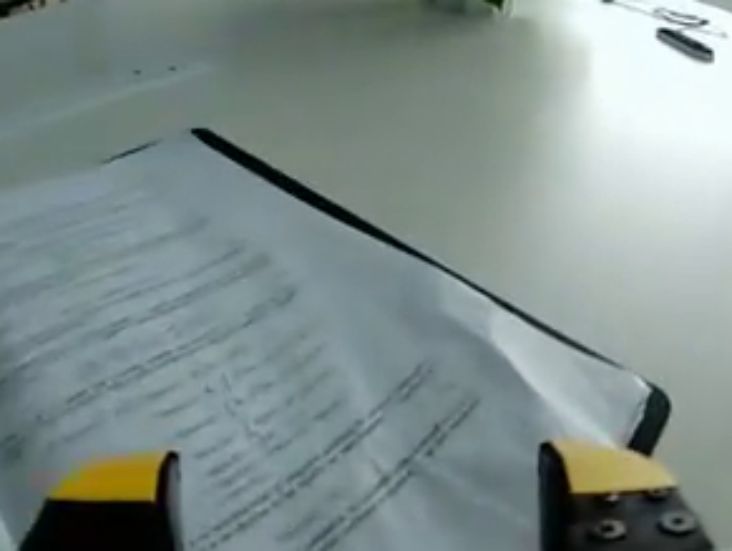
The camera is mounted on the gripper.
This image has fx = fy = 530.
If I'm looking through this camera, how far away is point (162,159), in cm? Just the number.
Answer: 28.6
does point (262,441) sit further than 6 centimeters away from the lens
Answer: Yes.
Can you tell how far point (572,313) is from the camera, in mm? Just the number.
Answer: 215
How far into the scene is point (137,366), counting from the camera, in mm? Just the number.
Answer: 169
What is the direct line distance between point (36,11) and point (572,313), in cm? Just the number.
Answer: 94.1
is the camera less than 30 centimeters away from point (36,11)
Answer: No.
